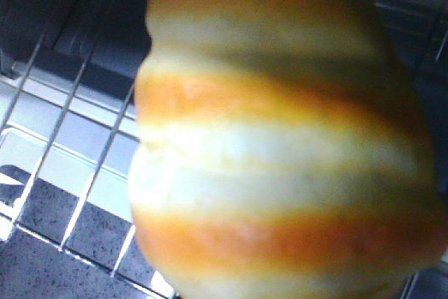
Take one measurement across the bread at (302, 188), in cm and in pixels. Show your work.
Real size ≈ 5.4 cm
Opposite edges: (129, 188), (435, 188)
Size in pixels = 435 − 129 = 306 px
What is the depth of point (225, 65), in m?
0.07
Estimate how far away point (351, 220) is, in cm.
6.5
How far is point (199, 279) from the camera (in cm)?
6.8
